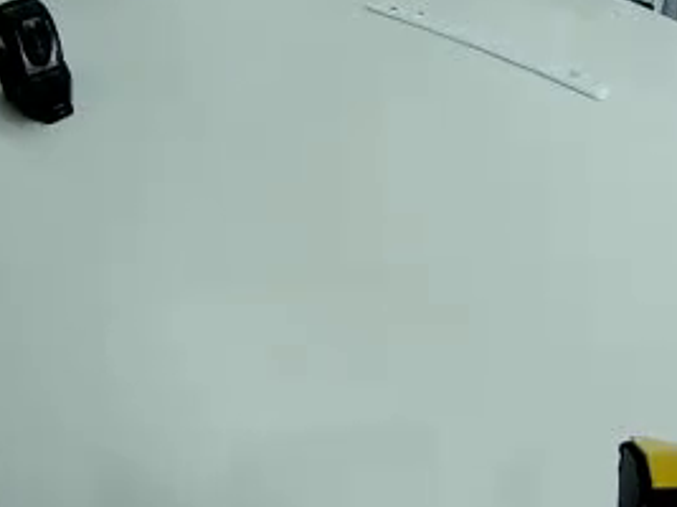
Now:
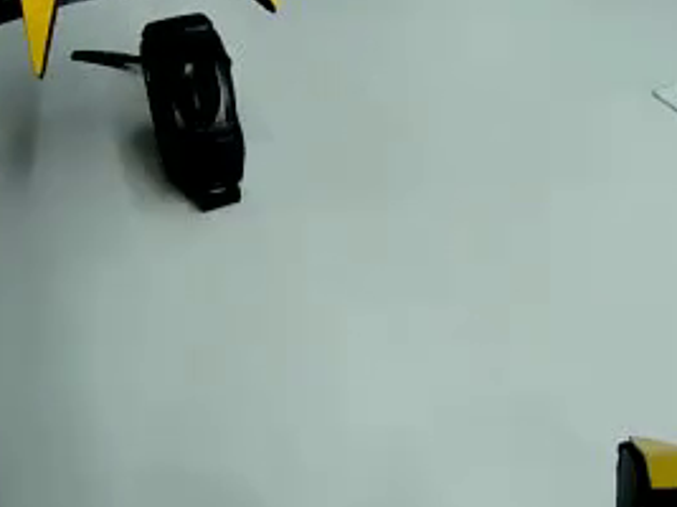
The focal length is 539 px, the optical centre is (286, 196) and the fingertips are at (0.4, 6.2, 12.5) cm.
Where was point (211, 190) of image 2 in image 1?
[54, 108]
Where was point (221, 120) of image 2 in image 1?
[53, 60]
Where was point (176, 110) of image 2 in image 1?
[25, 57]
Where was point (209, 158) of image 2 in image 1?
[49, 91]
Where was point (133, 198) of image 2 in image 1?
out of view
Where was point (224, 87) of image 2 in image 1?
[54, 38]
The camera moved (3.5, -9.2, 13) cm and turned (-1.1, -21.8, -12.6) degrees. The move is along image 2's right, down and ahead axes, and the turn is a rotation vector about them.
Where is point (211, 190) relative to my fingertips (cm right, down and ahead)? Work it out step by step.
In image 1: (54, 108)
Lens distortion: too large to triangulate
Depth ≈ 29.3 cm
Right of the camera = (x - centre x) * depth / focal length = (211 - 286) * 29.3 / 539 = -4.1 cm
Down from the camera = (y - centre y) * depth / focal length = (190 - 196) * 29.3 / 539 = -0.3 cm
Offset = (right, down, depth) - fingertips = (-4.1, -0.3, 29.3) - (0.4, 6.2, 12.5) = (-4.5, -6.5, 16.8) cm
If I closed now, would that point be between the fingertips? no
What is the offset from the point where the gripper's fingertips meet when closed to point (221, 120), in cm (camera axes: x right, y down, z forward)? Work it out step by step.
In image 1: (53, 60)
Lens distortion: too large to triangulate
Depth ≈ 28.4 cm
Right of the camera = (x - centre x) * depth / focal length = (221 - 286) * 28.4 / 539 = -3.4 cm
Down from the camera = (y - centre y) * depth / focal length = (120 - 196) * 28.4 / 539 = -4.0 cm
Offset = (right, down, depth) - fingertips = (-3.4, -4.0, 28.4) - (0.4, 6.2, 12.5) = (-3.8, -10.2, 15.9) cm
If I closed now, would that point be between the fingertips? no
